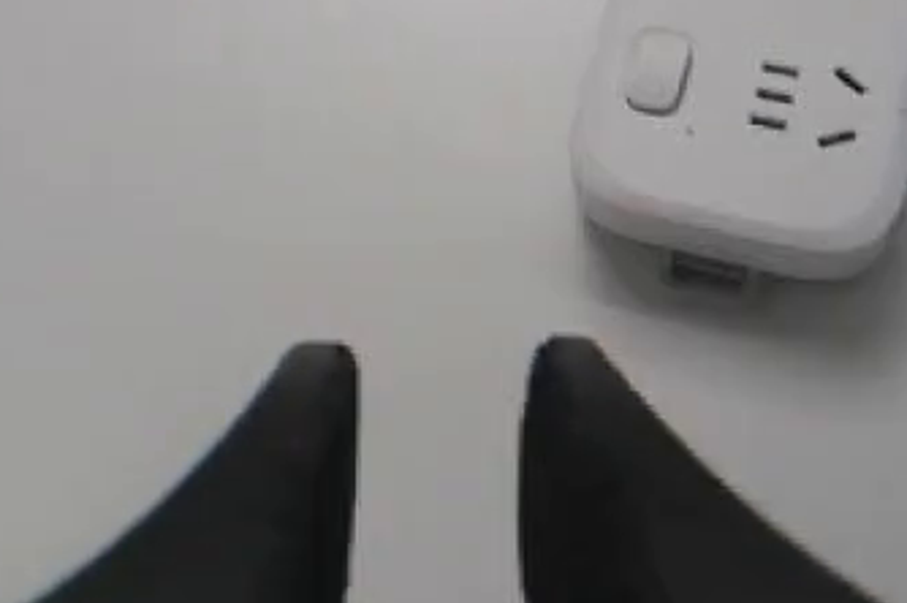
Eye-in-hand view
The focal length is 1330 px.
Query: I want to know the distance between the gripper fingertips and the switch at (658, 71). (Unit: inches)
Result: 7.3 inches
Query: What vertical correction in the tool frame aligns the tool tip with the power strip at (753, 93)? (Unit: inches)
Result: down 0.8 inches
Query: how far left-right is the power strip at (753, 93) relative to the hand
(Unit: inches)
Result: right 2.6 inches
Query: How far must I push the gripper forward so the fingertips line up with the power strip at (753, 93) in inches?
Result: 6.7 inches
